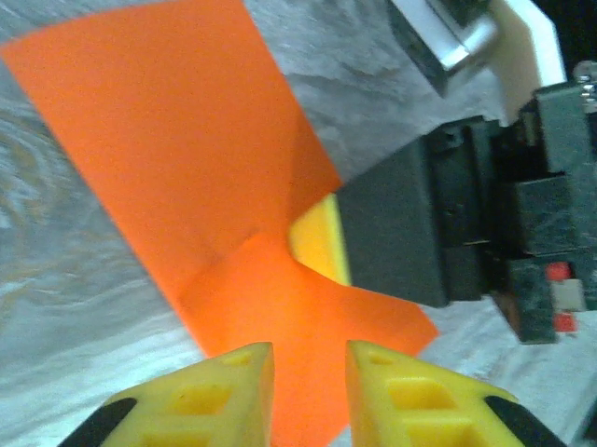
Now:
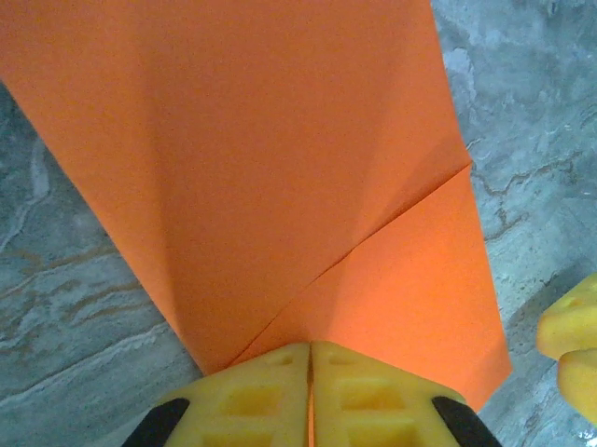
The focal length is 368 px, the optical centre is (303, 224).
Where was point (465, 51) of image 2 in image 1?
[335, 127]
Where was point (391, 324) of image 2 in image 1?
[301, 295]
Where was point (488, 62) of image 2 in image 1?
[355, 132]
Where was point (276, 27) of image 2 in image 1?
[209, 127]
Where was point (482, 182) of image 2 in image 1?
hidden
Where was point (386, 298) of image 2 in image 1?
[294, 277]
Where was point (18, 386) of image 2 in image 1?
[79, 299]
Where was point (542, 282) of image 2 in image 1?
hidden
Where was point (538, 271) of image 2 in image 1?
hidden
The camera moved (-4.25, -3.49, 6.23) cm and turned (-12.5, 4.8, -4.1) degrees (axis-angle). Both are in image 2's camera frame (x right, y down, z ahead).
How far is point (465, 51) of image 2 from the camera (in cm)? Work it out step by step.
In image 1: (335, 127)
Lens distortion: small
With the camera's turn undone = (335, 127) rotated by (12.5, -4.8, 4.1) degrees = (316, 37)
Parallax in x = 316 - 465 = -149 px
Pixels from centre = 316 - 303 = 13 px
Depth = (focal length * move right - pixels from centre * move ahead) / parallax = (368 * (-4.25) - 13 * 6.23) / (-149) = (-1564 - 80.99) / (-149) = -1644.99 / (-149) = 11.0 cm
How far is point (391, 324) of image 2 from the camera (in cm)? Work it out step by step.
In image 1: (301, 295)
Lens distortion: small
With the camera's turn undone = (301, 295) rotated by (12.5, -4.8, 4.1) degrees = (268, 213)
Parallax in x = 268 - 391 = -123 px
Pixels from centre = 268 - 303 = -35 px
Depth = (focal length * move right - pixels from centre * move ahead) / parallax = (368 * (-4.25) - (-35) * 6.23) / (-123) = (-1564 - (-218.05)) / (-123) = -1345.95 / (-123) = 10.9 cm
